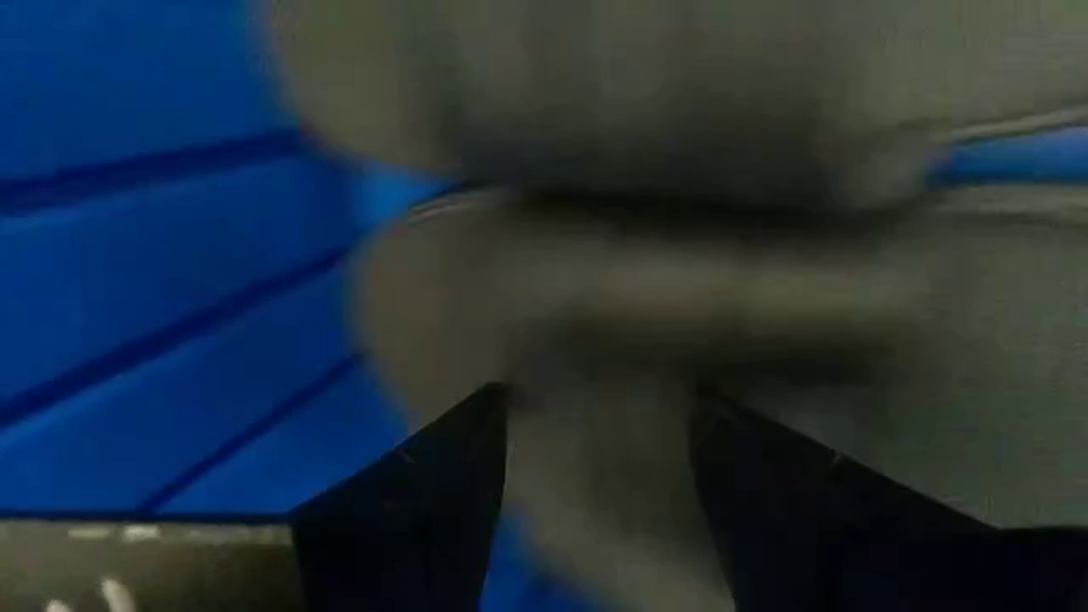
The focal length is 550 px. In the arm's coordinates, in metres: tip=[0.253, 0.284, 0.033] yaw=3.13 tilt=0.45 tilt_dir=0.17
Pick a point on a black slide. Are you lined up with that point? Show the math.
Black slide: pixel (599, 493)
Spot straight below the gripper: (609, 393)
Gap right in the image ≈ -0.002 m
Gap up in the image ≈ -0.027 m
Image right, in the arm's axes = (cos(yaw), sin(yaw)) = (cos(3.13), sin(3.13)) = (-1.000, 0.012)
Image up, in the arm's axes = (-sin(yaw), cos(yaw)) = (-0.012, -1.000)
Move = gap right × image right + gap up × image up = -0.002 × (-1.000, 0.012) + (-0.027) × (-0.012, -1.000) = (0.002, 0.027) m
Target = tip + move = (0.253, 0.284) + (0.002, 0.027) = (0.255, 0.311) m
Length of the move = √(0.002² + 0.027²) = 0.027 m
Lined up (within 0.02 m)? 0.027 ≥ 0.02, so no
